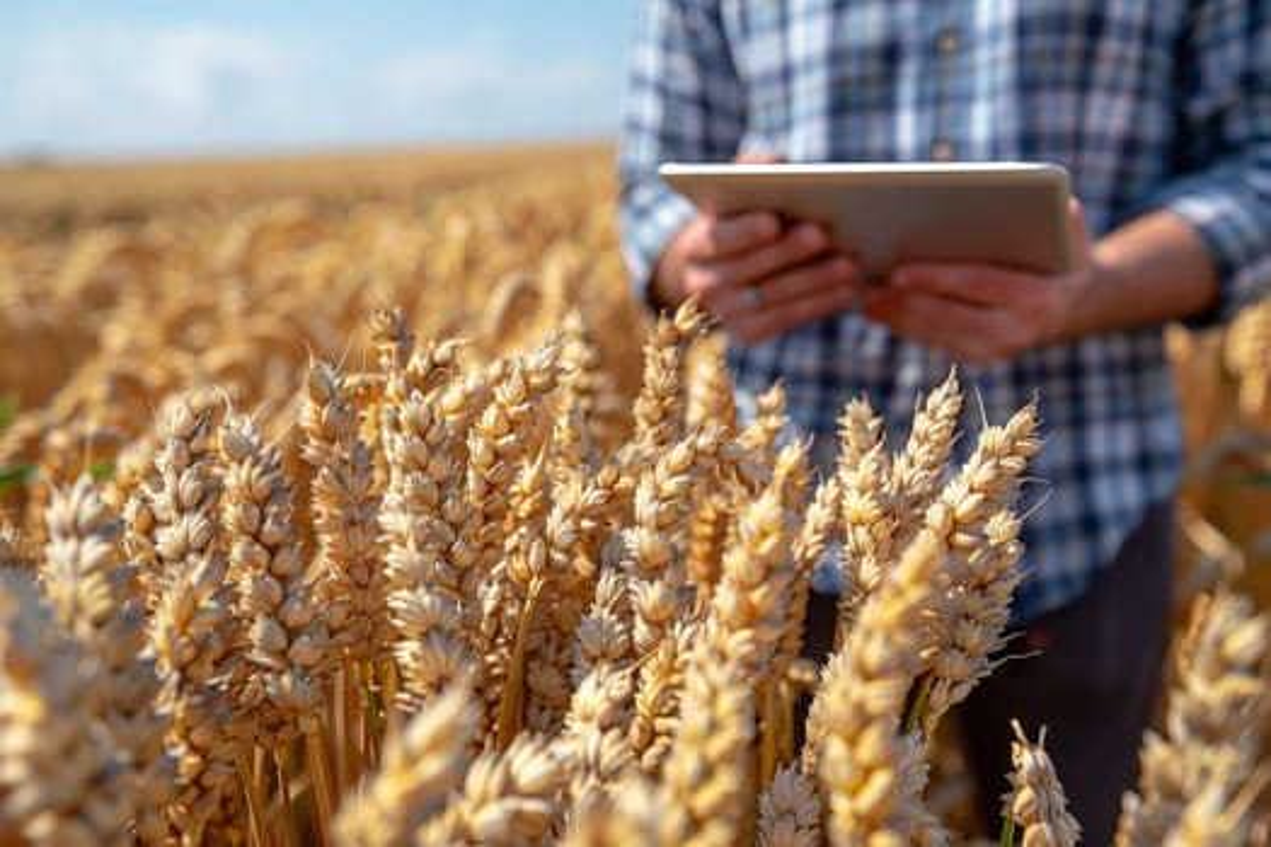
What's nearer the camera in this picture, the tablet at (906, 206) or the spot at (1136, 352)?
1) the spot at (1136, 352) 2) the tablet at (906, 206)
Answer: 2) the tablet at (906, 206)
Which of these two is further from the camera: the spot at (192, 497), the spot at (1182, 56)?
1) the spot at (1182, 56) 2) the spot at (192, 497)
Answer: 1) the spot at (1182, 56)
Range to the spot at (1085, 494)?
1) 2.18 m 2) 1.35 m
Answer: 2) 1.35 m
